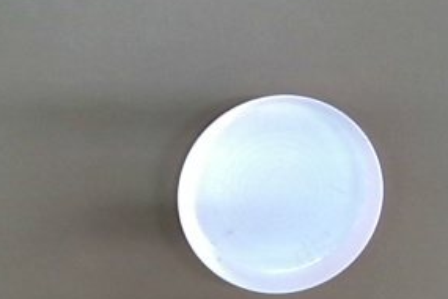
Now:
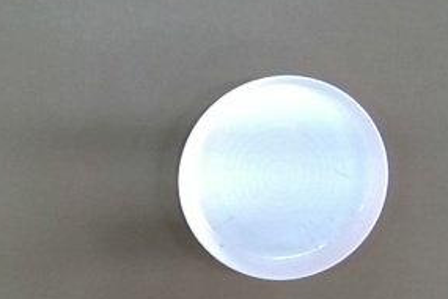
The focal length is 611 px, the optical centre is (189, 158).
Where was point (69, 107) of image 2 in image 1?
[70, 124]
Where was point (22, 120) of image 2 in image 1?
[23, 136]
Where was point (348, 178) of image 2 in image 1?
[343, 194]
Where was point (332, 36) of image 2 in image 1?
[330, 56]
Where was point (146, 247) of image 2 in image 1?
[146, 261]
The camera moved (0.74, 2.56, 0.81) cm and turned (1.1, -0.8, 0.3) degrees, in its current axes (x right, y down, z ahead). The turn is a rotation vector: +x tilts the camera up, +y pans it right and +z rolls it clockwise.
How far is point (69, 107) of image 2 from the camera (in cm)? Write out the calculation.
Same point in image 1: (70, 124)
Lens distortion: small
Corrected for the turn = (70, 124) rotated by (-1.1, 0.8, -0.3) degrees = (79, 136)
Shift in y = 136 - 107 = 29 px
Pixels from centre = 136 - 158 = -22 px
Depth = (focal length * move down - pixels from centre * move ahead) / shift = (611 * 2.56 - (-22) * 0.81) / 29 = (1564.16 - (-17.82)) / 29 = 1581.98 / 29 = 54.6 cm
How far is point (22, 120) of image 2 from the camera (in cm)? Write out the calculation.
Same point in image 1: (23, 136)
Lens distortion: small
Corrected for the turn = (23, 136) rotated by (-1.1, 0.8, -0.3) degrees = (32, 149)
Shift in y = 149 - 120 = 29 px
Pixels from centre = 149 - 158 = -9 px
Depth = (focal length * move down - pixels from centre * move ahead) / shift = (611 * 2.56 - (-9) * 0.81) / 29 = (1564.16 - (-7.29)) / 29 = 1571.45 / 29 = 54.2 cm
